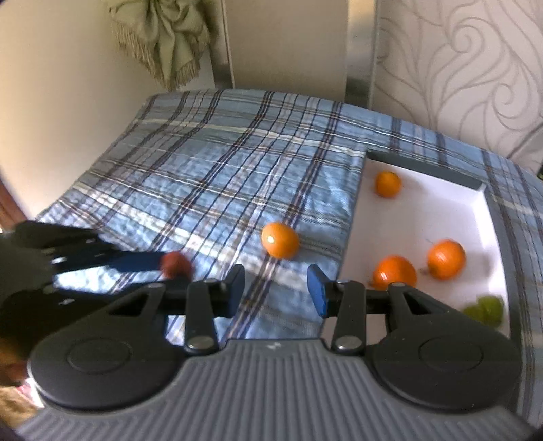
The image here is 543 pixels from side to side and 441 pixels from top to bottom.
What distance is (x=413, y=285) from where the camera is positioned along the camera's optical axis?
0.573 feet

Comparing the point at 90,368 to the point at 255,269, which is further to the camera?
the point at 255,269

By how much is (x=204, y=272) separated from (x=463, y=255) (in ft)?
0.80

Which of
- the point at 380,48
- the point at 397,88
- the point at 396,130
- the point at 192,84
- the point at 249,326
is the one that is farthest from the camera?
the point at 192,84

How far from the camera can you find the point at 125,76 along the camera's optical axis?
474 mm

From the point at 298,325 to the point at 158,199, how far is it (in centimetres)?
23.4

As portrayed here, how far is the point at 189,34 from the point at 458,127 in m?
0.67

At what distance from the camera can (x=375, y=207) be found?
27.4 centimetres

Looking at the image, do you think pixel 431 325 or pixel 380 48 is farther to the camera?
pixel 380 48

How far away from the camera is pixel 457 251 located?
179 millimetres

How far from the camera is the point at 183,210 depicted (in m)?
0.29

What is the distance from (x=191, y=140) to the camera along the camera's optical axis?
0.41 metres

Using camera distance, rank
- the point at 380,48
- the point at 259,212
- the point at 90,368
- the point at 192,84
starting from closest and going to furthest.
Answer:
the point at 90,368 < the point at 259,212 < the point at 380,48 < the point at 192,84

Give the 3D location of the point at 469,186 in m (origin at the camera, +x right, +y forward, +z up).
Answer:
(0.252, 0.255, 0.029)

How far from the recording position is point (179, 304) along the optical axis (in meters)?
0.08

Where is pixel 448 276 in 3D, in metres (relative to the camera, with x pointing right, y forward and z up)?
(0.156, 0.182, -0.061)

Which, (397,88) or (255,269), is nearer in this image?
(255,269)

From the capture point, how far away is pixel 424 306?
0.07 metres

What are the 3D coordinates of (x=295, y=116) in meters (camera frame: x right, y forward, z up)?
(0.035, 0.420, 0.161)

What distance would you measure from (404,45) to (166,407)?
60.7cm

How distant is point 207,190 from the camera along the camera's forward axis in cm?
31.5

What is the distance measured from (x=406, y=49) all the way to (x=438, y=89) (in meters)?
0.11

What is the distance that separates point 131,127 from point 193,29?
0.27m
